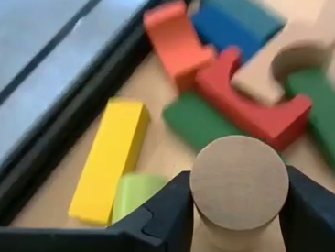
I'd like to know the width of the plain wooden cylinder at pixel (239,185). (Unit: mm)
28 millimeters

